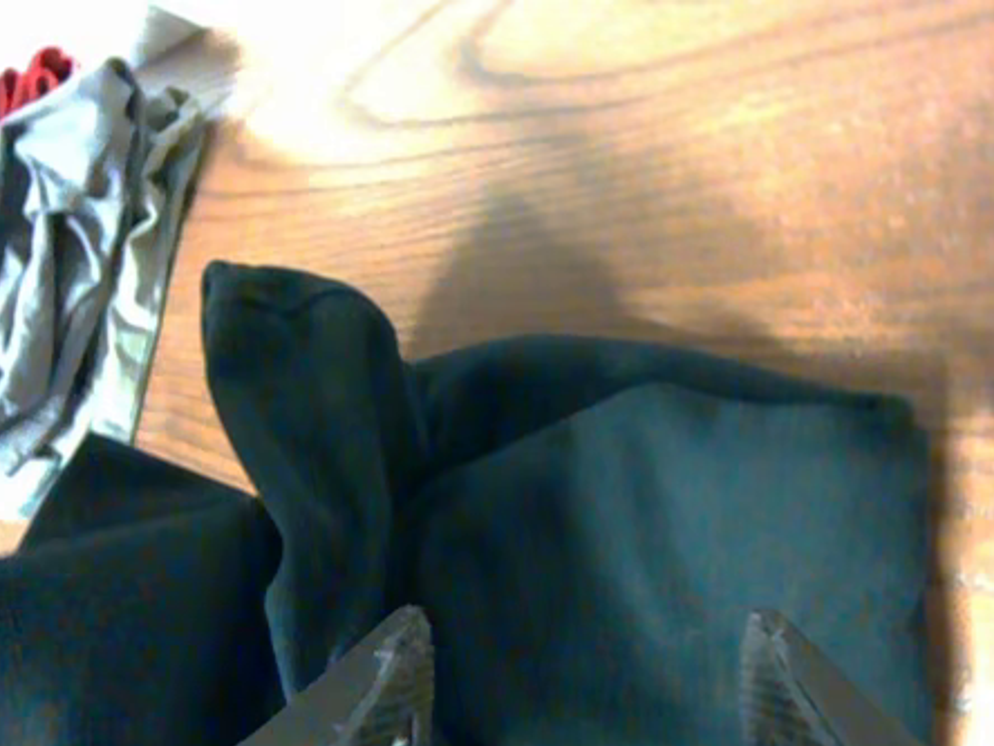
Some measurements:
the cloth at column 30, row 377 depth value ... 15.9 in
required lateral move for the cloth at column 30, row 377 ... left
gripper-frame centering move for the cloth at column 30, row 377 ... left 12.4 in, down 3.3 in
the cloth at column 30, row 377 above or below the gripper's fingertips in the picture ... above
